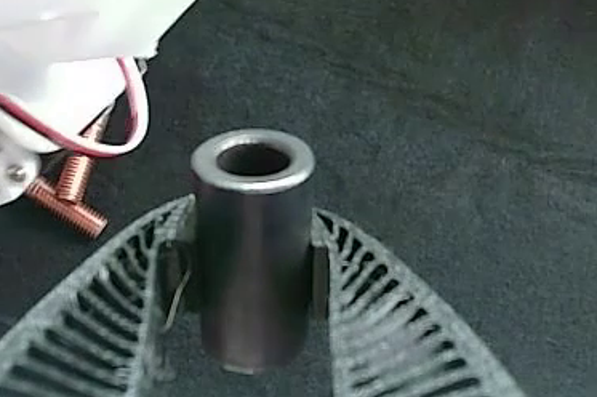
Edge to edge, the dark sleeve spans 2.0 centimetres.
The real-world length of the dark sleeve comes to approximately 4.3 centimetres.
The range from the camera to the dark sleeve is 11.3 centimetres.
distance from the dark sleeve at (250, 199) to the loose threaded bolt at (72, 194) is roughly 18.7 centimetres
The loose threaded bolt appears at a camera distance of 28.4 centimetres.
